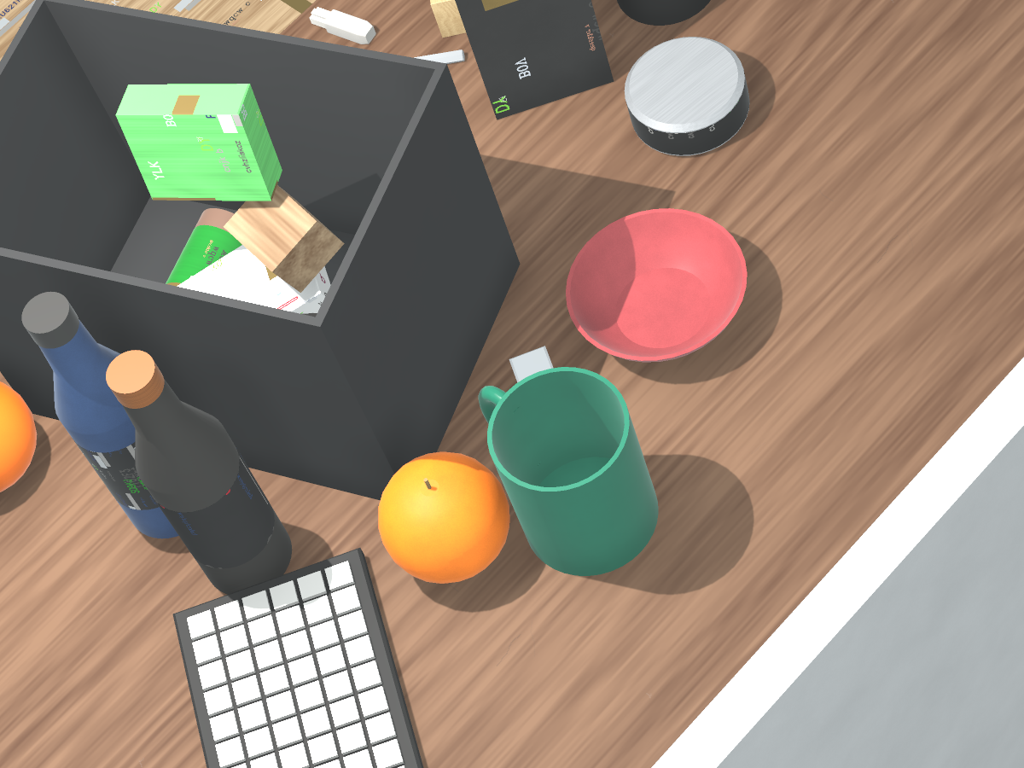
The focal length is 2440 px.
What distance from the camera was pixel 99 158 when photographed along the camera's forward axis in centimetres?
172.0

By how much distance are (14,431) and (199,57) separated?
0.281m

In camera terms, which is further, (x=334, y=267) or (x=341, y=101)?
(x=334, y=267)

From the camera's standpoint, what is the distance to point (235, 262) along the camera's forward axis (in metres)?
1.645

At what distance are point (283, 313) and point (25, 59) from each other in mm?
309

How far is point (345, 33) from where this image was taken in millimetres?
1833

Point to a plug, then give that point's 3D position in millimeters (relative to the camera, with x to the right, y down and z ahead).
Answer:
[343, 25], at (-126, -269, 1831)

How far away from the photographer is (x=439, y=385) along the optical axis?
160.9 cm

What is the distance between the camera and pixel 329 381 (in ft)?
4.878

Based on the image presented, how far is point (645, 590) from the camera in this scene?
154.0 cm

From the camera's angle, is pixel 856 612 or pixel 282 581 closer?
pixel 856 612

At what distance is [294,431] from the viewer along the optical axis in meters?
1.571

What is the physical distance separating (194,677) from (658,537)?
1.016ft

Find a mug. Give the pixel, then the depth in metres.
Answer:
(567, 449), 1.584 metres

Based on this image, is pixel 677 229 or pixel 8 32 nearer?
pixel 677 229

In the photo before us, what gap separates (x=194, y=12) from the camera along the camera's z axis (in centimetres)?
288.8

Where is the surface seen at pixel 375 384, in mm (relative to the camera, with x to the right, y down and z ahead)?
(-85, 0, 1515)

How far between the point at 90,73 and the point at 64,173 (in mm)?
71

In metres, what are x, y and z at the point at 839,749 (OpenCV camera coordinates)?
(0.139, 0.155, 1.036)
